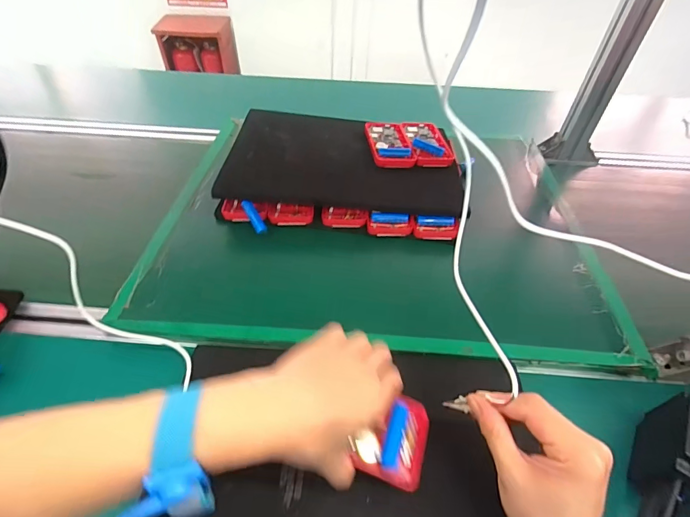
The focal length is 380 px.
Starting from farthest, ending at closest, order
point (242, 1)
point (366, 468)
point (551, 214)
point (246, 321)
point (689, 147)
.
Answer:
point (242, 1), point (689, 147), point (551, 214), point (246, 321), point (366, 468)

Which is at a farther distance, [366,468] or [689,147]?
[689,147]

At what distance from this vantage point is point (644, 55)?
3.804 ft

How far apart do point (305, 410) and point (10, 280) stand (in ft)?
1.922

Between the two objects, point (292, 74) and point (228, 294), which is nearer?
point (228, 294)

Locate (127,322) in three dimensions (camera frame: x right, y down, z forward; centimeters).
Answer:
(-24.2, 7.2, 42.8)

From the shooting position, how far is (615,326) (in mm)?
445

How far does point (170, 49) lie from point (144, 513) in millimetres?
2265

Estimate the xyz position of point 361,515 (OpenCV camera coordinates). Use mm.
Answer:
(13, 211, 315)

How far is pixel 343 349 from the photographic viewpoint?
0.981 feet

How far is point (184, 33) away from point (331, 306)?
200.7 cm

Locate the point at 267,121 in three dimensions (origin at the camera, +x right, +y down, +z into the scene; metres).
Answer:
(-0.136, -0.239, 0.672)

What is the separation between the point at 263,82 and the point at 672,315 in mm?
1659

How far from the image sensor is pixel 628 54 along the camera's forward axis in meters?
0.589

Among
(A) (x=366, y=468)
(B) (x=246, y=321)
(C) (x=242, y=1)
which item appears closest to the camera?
(A) (x=366, y=468)

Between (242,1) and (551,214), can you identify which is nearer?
(551,214)

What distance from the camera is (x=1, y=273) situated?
0.562 meters

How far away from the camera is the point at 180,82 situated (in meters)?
1.889

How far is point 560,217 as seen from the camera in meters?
0.587

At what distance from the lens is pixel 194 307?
18.55 inches

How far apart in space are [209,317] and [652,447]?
471mm

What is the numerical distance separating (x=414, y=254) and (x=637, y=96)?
1157mm

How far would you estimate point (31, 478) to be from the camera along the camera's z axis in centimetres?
18.3
